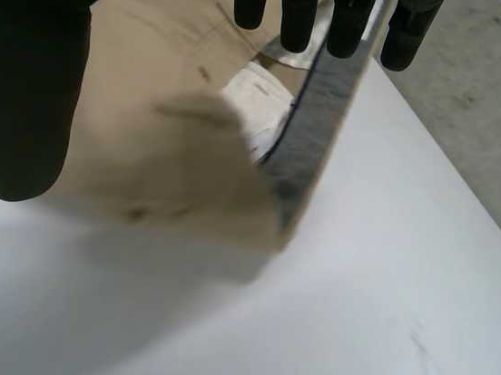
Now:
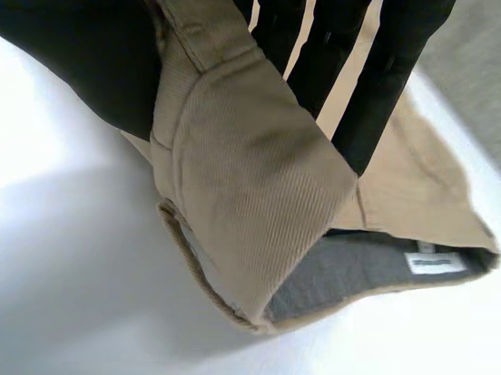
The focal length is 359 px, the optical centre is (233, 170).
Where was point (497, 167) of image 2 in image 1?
[440, 141]
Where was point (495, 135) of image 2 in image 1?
[437, 111]
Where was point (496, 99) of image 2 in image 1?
[438, 77]
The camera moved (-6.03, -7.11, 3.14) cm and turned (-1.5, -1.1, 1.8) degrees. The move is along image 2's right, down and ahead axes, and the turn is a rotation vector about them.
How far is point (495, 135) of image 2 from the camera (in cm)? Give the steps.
Same point in image 1: (437, 111)
Lens distortion: small
Without the rotation = (437, 111) rotated by (1.5, 1.1, -1.8) degrees = (445, 94)
Parallax in x = 445 - 495 = -50 px
Pixels from centre = 445 - 233 = 212 px
Depth = (focal length * move right - pixels from centre * move ahead) / parallax = (359 * (-6.03) - 212 * 3.14) / (-50) = (-2164.77 - 665.68) / (-50) = -2830.45 / (-50) = 56.6 cm
